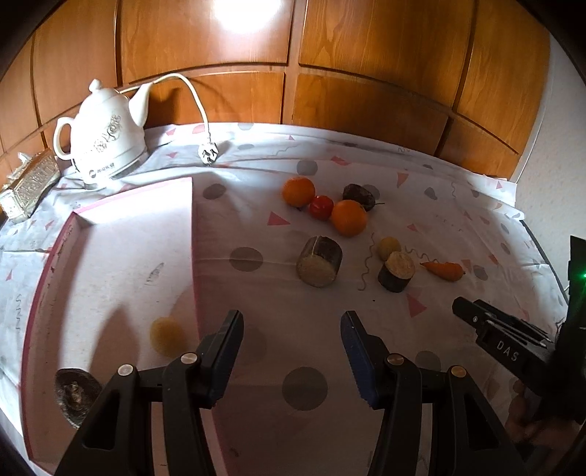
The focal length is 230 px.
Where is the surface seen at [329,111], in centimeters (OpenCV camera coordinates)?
(7.9, -29.3, 38.7)

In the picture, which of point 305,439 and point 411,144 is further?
point 411,144

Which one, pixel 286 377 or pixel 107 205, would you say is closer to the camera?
pixel 286 377

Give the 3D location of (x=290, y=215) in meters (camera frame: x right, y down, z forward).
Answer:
(0.000, -0.045, 0.251)

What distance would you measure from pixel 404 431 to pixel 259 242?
0.194m

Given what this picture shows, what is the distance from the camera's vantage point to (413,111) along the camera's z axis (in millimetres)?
368

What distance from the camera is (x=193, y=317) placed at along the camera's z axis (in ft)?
0.509

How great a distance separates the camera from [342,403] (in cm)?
12.6

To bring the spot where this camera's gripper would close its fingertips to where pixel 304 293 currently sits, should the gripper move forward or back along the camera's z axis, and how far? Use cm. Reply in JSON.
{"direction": "forward", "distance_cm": 5.4}

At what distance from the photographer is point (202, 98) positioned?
1.139 ft

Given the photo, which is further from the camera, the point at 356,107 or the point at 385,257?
the point at 356,107

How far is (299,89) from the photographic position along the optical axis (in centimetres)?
35.2

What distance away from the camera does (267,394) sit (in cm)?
12.7

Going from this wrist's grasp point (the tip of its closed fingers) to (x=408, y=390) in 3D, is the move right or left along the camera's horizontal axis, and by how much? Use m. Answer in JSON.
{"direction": "right", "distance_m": 0.039}

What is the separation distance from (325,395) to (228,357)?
8.3 centimetres

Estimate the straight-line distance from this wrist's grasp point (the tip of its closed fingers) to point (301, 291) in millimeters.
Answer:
56

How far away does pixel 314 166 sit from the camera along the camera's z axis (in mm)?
310

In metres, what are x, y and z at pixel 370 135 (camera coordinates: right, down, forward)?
(0.174, -0.264, 0.422)

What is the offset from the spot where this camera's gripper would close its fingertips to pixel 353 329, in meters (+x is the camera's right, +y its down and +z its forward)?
(0.029, -0.001, -0.034)

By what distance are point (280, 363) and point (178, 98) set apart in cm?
49.4

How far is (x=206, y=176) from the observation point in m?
0.274

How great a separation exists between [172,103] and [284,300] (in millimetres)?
456

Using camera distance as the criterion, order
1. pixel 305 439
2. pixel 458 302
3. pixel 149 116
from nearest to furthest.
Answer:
pixel 305 439 → pixel 458 302 → pixel 149 116

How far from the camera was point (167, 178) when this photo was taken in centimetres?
27.1

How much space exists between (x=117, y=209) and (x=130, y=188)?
61 millimetres

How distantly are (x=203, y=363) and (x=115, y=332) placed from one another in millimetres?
126

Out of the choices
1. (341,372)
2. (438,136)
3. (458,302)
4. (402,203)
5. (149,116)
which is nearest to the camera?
(341,372)
